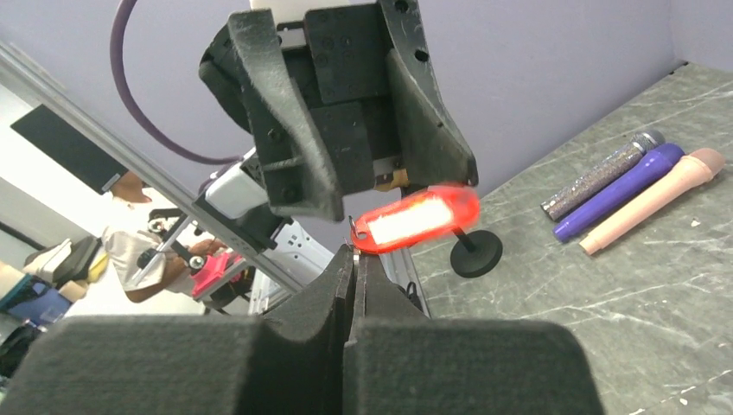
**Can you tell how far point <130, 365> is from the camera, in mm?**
I'd say 31 millimetres.

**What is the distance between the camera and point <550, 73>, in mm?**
I'd say 779 millimetres.

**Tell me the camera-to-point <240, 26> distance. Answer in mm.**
178 millimetres from the camera.

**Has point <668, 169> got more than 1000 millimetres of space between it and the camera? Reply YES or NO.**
NO

